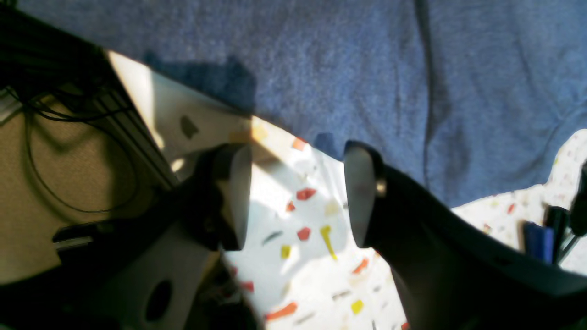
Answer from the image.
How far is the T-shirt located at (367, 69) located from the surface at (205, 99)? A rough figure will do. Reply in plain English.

The T-shirt located at (367, 69) and the surface at (205, 99) are 9 centimeters apart.

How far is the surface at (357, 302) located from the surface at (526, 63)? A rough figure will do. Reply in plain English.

The surface at (357, 302) and the surface at (526, 63) are 22 centimeters apart.

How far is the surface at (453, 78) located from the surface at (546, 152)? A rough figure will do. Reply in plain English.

The surface at (453, 78) and the surface at (546, 152) are 17 centimeters apart.

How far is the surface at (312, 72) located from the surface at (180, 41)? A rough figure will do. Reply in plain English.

The surface at (312, 72) and the surface at (180, 41) are 6 centimeters apart.

